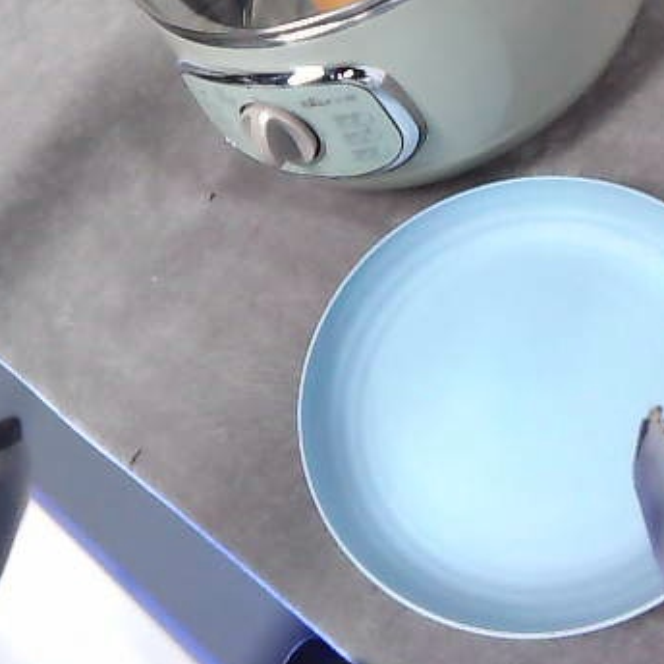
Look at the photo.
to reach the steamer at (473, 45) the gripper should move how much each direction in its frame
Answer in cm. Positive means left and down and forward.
(-5.7, -3.0, 25.3)

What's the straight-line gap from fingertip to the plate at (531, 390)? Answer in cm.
26.2

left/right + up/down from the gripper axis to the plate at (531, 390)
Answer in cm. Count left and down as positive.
(-8.6, 11.3)

